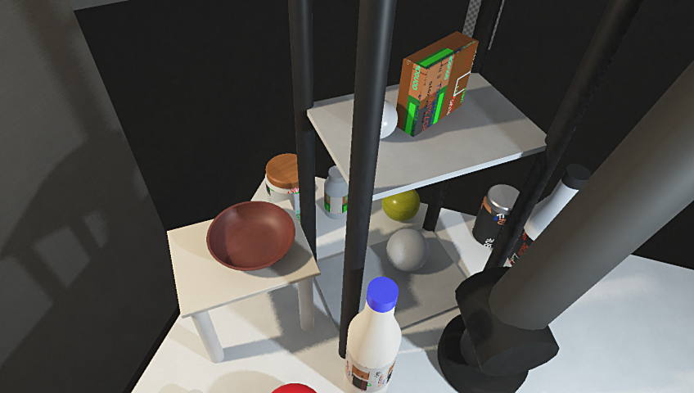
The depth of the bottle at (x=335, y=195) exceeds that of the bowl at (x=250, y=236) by 17.7 cm.
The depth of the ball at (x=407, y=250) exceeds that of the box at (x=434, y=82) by 24.7 cm.
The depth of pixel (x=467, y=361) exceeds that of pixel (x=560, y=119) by 15.2 cm.
